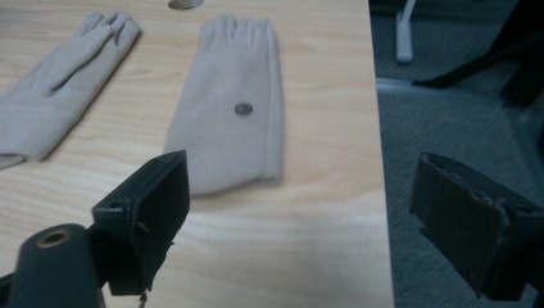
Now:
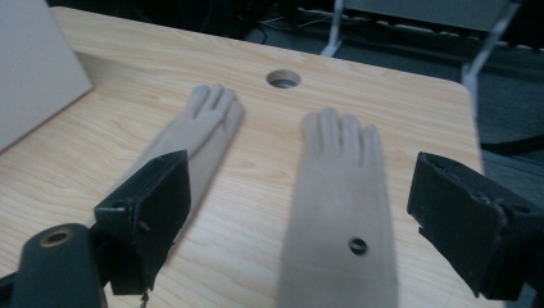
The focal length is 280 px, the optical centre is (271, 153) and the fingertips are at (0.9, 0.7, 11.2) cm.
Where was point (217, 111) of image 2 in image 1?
[108, 26]
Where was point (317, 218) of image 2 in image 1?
[205, 97]
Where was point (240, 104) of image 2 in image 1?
[136, 24]
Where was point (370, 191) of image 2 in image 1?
[260, 68]
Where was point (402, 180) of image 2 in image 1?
[298, 62]
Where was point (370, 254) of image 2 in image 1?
[254, 113]
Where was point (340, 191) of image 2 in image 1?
[229, 71]
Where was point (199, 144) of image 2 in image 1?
[87, 57]
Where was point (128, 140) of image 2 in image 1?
[10, 70]
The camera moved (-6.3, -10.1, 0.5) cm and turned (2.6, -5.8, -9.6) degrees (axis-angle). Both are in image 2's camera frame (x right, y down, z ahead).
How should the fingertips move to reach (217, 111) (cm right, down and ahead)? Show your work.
Match in image 1: (108, 26)
Lens distortion: small
Without the rotation = (108, 26) rotated by (-2.6, 5.8, 9.6) degrees = (167, 25)
Shift in y = 25 - 111 = -86 px
Pixels from centre = 25 - 153 = -128 px
Depth = (focal length × move down - pixels from centre × move ahead) / shift = (280 × (-10.1) - (-128) × 0.5) / (-86) = (-2828 - (-64)) / (-86) = -2764 / (-86) = 32.1 cm
Right of the camera = (x - centre x) × depth / focal length = (217 - 271) × 32.1 / 280 = -6.2 cm
Down from the camera = (y - centre y) × depth / focal length = (111 - 153) × 32.1 / 280 = -4.8 cm
From the fingertips = (right, down, depth) - fingertips = (-6.2, -4.8, 32.1) - (0.9, 0.7, 11.2) = (-7.1, -5.5, 20.9) cm
Between the fingers? no
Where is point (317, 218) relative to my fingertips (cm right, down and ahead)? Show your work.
Match in image 1: (205, 97)
Lens distortion: small
Without the rotation = (205, 97) rotated by (-2.6, 5.8, 9.6) degrees = (244, 103)
Shift in y = 103 - 218 = -115 px
Pixels from centre = 103 - 153 = -50 px
Depth = (focal length × move down - pixels from centre × move ahead) / shift = (280 × (-10.1) - (-50) × 0.5) / (-115) = (-2828 - (-25)) / (-115) = -2803 / (-115) = 24.4 cm
Right of the camera = (x - centre x) × depth / focal length = (317 - 271) × 24.4 / 280 = 4.0 cm
Down from the camera = (y - centre y) × depth / focal length = (218 - 153) × 24.4 / 280 = 5.7 cm
From the fingertips = (right, down, depth) - fingertips = (4.0, 5.7, 24.4) - (0.9, 0.7, 11.2) = (3.1, 5.0, 13.2) cm
Between the fingers? no
